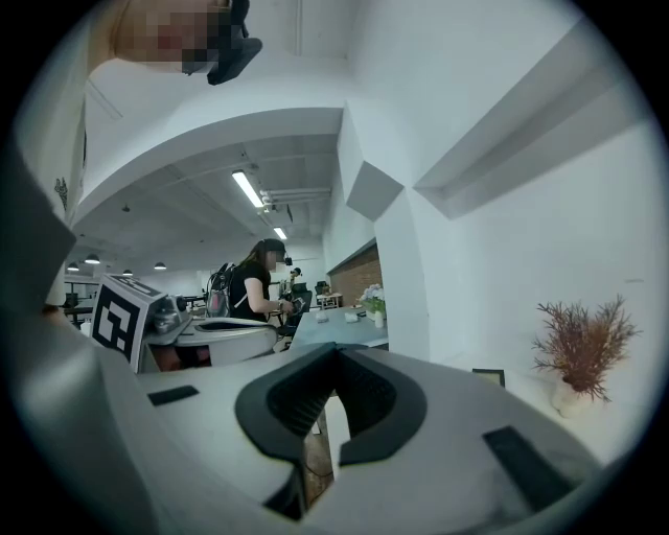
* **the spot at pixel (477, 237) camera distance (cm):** 45.2
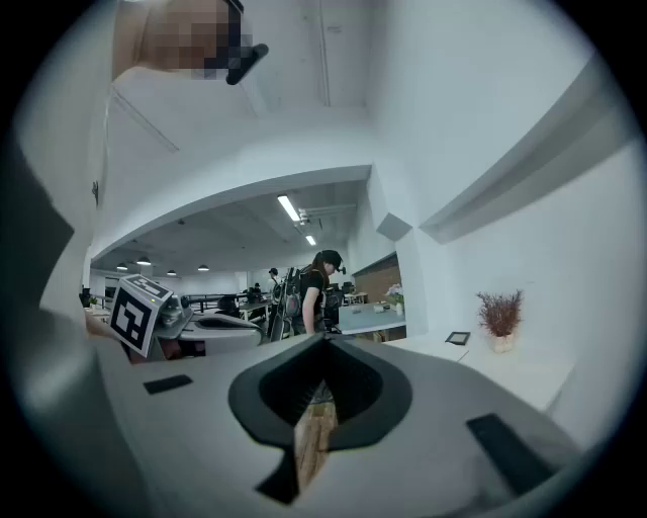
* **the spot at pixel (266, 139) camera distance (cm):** 131.3
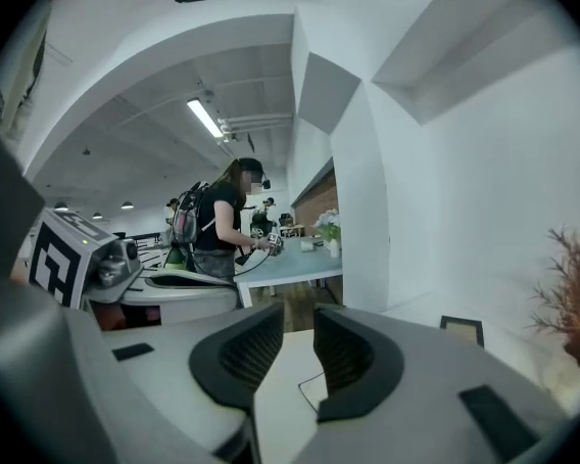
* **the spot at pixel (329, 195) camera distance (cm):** 146.3
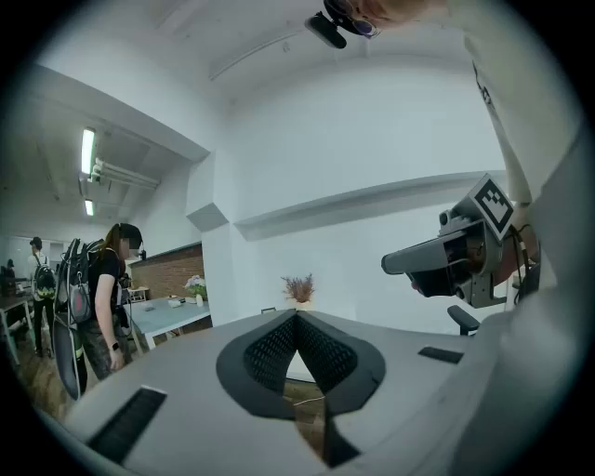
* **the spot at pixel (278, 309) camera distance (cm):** 104.3
